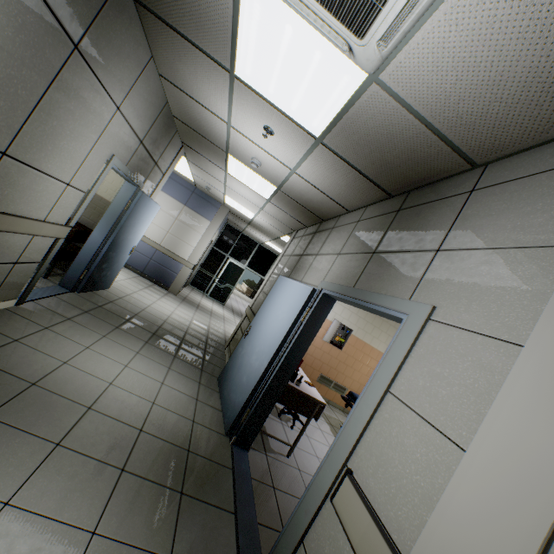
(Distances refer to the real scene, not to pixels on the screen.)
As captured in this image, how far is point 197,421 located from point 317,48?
146 inches

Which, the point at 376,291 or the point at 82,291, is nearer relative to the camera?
the point at 376,291

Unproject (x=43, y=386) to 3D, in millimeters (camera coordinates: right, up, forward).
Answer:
(-2063, -968, 2449)

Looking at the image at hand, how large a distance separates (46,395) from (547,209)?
372 centimetres

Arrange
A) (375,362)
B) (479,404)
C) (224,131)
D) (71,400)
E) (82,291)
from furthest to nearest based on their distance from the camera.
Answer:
(375,362)
(82,291)
(224,131)
(71,400)
(479,404)

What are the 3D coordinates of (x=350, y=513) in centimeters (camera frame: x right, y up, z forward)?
(36, -115, 135)

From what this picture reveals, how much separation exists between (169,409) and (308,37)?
11.9ft

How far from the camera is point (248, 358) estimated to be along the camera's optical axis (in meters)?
3.93

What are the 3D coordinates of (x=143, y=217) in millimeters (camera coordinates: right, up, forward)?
(-2567, 1138, 5316)

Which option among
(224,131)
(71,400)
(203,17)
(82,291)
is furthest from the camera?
(82,291)

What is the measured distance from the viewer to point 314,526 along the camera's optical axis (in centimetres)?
156

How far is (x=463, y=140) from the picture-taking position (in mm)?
1853

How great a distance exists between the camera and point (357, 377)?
7.28 metres

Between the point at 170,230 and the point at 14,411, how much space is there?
23.8 ft

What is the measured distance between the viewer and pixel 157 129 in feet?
13.7

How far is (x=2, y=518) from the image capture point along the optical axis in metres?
1.47

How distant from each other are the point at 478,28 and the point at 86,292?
19.1 feet

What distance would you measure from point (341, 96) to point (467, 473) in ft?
7.73

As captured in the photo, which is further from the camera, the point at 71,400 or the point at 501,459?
the point at 71,400

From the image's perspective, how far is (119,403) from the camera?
279 centimetres

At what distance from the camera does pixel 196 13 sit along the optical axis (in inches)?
83.7

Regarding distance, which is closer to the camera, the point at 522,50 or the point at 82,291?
the point at 522,50

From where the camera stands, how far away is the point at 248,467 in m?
2.96
